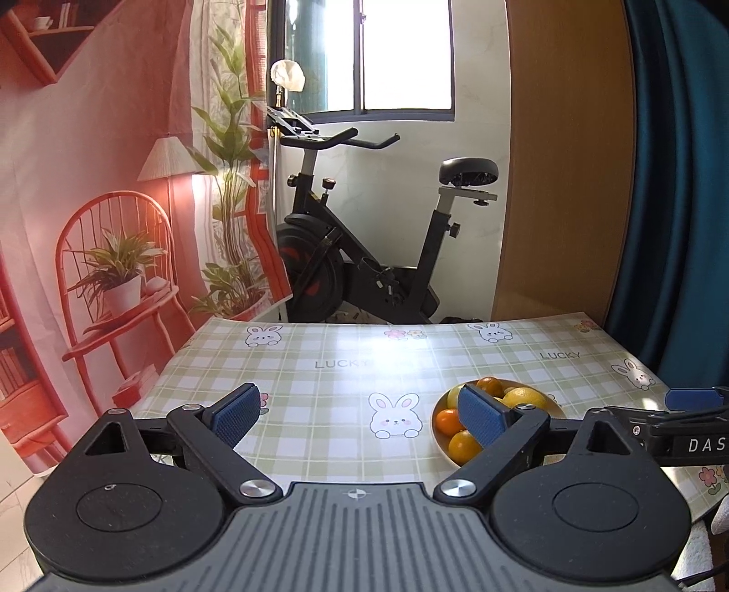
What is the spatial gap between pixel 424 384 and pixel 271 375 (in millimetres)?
244

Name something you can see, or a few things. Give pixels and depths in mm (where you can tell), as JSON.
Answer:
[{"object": "pink printed backdrop", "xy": [114, 227], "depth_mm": 700}, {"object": "plate", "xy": [554, 407]}, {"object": "exercise bike", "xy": [374, 269], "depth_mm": 1101}]

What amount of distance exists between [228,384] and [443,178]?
84.1 cm

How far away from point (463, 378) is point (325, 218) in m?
0.980

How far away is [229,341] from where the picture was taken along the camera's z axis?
2.054ft

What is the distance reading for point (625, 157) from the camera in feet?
1.734

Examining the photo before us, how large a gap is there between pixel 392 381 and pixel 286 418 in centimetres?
17.3

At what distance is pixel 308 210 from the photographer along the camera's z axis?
4.409ft

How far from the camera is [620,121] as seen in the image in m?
0.500

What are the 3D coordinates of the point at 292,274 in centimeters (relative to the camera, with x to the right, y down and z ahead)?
(-28.2, -14.4, 147.7)

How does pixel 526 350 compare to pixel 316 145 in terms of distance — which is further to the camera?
pixel 316 145

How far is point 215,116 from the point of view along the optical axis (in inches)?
36.51

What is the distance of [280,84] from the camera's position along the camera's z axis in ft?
4.800

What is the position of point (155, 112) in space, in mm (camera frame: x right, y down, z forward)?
(-563, -544, 714)

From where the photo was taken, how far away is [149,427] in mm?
83

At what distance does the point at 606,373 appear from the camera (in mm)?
489

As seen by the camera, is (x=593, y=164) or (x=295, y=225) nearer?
(x=593, y=164)

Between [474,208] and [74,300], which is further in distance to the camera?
[474,208]
